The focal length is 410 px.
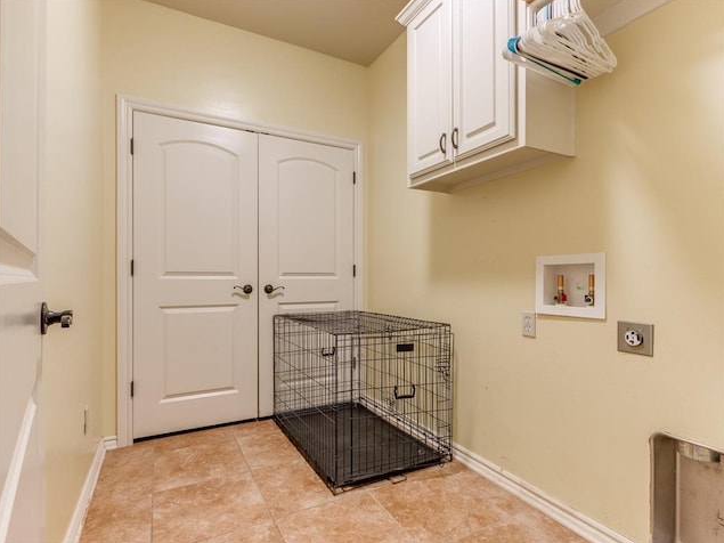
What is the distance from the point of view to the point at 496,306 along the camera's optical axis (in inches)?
82.8

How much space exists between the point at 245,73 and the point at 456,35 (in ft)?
5.45

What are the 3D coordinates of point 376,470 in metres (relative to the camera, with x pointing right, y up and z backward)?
(0.08, -1.03, -2.13)

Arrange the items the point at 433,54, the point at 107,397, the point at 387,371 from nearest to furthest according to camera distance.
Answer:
1. the point at 433,54
2. the point at 107,397
3. the point at 387,371

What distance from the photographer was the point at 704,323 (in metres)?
1.33

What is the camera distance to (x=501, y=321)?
2.08m

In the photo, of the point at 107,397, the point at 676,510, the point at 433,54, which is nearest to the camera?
the point at 676,510

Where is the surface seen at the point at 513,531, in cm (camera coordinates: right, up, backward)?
(62, -106, -168)

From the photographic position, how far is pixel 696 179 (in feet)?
4.45

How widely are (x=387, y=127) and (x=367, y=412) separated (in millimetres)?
2132

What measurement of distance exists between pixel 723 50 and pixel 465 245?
1.28 meters

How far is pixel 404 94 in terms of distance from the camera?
9.46ft

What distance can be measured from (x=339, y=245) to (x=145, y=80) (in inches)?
66.3

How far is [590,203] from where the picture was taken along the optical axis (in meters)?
1.66

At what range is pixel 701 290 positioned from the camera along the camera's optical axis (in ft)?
4.39

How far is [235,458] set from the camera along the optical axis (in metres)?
2.34

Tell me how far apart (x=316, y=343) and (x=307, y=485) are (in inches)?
44.3

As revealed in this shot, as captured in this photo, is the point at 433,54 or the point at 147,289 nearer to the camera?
the point at 433,54

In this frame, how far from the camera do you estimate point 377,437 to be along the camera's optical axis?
257cm

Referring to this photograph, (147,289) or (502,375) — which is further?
(147,289)

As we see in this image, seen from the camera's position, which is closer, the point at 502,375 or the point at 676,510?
the point at 676,510

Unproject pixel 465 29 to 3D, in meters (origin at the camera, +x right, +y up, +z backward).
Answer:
(0.46, 1.07, -1.81)

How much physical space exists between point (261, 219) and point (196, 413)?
1.39 meters
